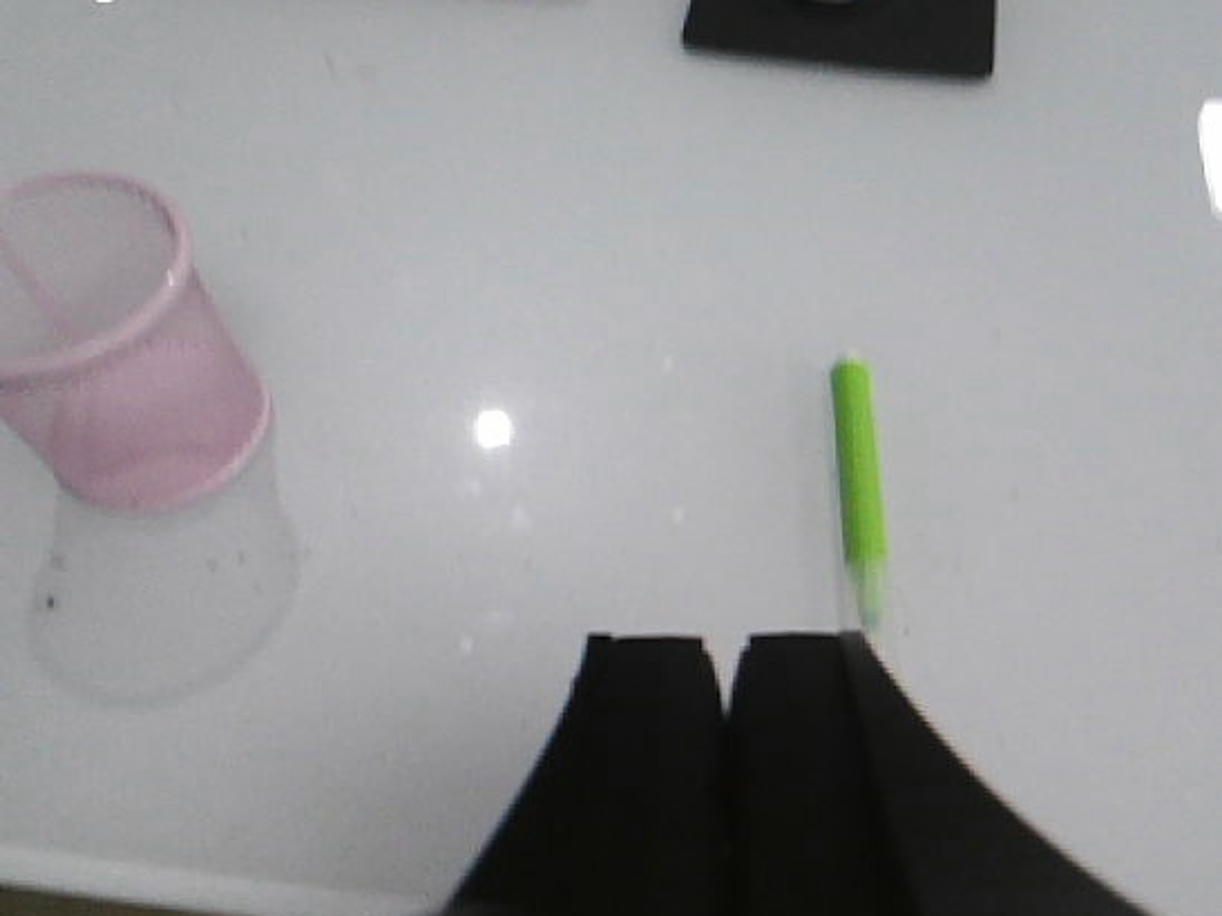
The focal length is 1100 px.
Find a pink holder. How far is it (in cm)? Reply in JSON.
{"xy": [130, 389], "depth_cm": 36.2}
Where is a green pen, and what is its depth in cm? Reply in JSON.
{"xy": [856, 441], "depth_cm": 43.3}
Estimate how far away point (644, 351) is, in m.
0.465
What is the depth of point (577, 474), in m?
0.432
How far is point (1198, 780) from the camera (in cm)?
37.1
